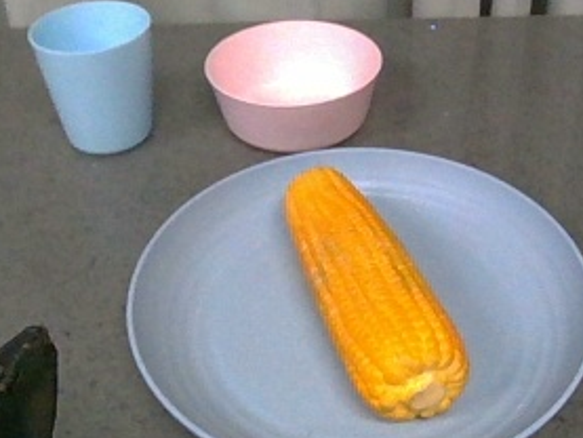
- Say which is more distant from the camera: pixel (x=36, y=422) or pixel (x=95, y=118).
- Looks like pixel (x=95, y=118).
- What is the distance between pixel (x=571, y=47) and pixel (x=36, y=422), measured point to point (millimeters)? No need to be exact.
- About 634 mm.
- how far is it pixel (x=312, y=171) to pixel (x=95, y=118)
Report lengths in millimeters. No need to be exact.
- Roughly 160 mm.
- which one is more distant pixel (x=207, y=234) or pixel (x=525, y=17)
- That's pixel (x=525, y=17).
